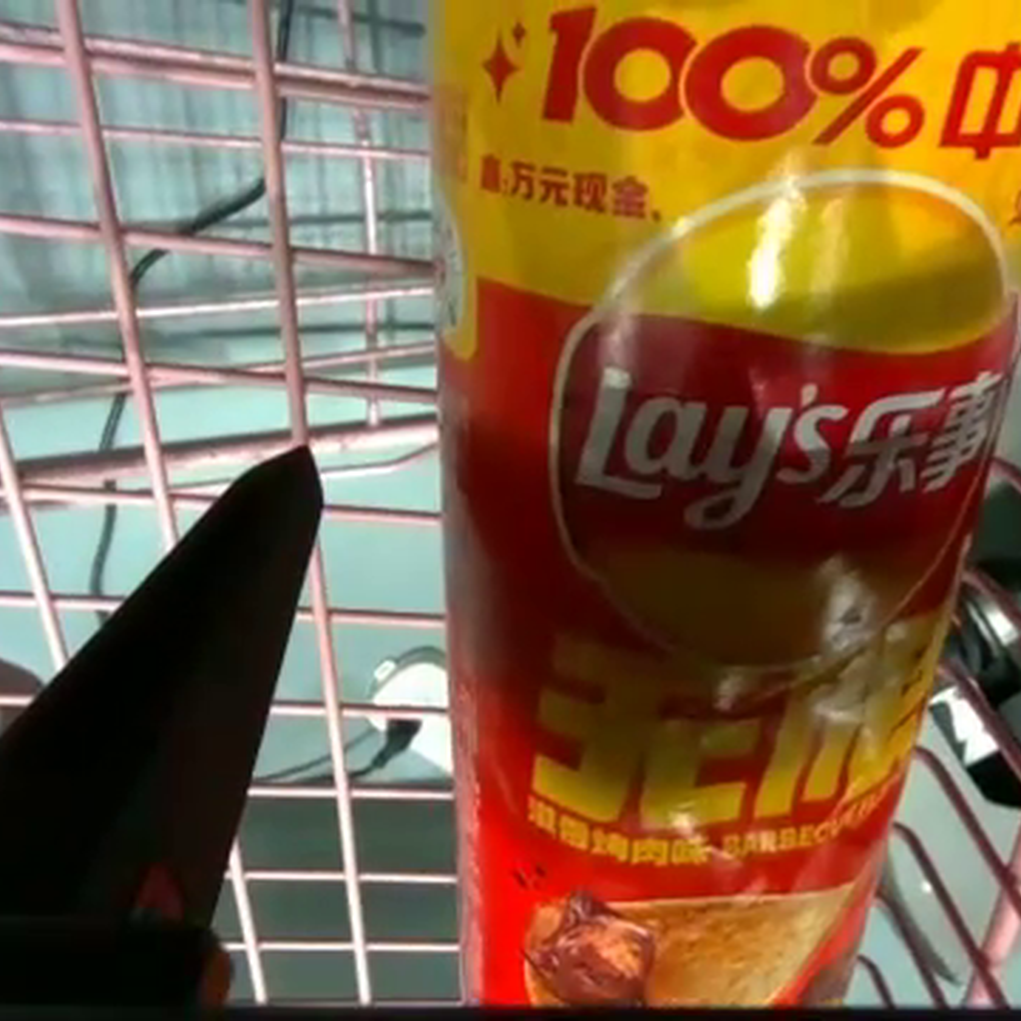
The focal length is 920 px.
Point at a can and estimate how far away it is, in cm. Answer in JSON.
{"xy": [744, 180], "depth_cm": 7.6}
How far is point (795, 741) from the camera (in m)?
0.105
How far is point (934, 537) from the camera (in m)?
0.099
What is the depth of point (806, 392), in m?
0.084
